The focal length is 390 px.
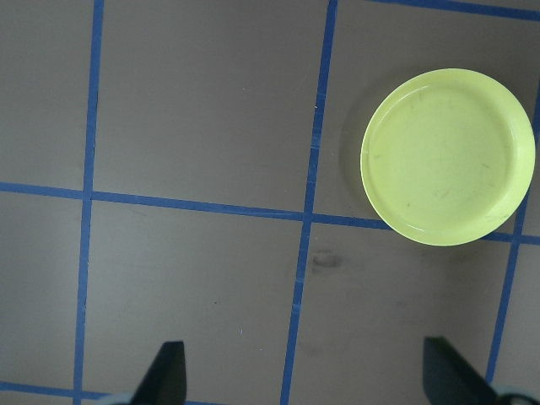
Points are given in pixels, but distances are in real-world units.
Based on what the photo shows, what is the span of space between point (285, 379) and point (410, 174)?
27.6 cm

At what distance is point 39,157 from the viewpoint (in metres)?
0.423

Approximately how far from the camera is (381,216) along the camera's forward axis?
0.416 metres

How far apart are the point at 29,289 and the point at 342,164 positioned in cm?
38.0

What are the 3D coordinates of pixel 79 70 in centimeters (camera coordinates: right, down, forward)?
(-20.5, -13.9, 41.2)

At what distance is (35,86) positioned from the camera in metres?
0.414

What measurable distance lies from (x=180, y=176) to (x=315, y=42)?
8.01 inches

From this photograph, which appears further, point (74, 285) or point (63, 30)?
point (74, 285)

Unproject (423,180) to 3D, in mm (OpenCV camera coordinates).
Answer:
(164, -23, 426)

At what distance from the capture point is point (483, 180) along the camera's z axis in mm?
426

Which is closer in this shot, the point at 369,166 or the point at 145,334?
the point at 369,166

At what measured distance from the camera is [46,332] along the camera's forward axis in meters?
0.449

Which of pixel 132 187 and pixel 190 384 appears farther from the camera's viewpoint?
pixel 190 384

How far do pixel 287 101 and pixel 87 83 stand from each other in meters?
0.213

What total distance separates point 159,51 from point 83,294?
0.283m

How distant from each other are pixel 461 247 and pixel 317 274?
0.165 m

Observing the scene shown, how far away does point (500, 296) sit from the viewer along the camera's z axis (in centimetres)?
44.7

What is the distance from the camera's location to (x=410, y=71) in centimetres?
41.4

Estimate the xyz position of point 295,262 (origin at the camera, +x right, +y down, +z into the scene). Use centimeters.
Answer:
(2.5, 6.9, 44.0)

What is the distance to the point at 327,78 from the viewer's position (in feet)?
1.361

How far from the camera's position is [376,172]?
424 mm
